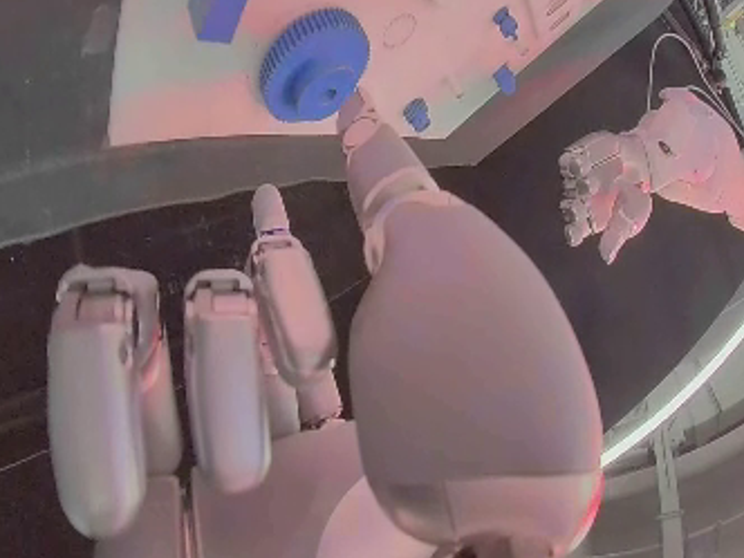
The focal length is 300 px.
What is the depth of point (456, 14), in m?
0.17
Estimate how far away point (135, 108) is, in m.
0.11
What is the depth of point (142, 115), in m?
0.12
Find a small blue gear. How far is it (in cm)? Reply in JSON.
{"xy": [319, 59], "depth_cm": 12.9}
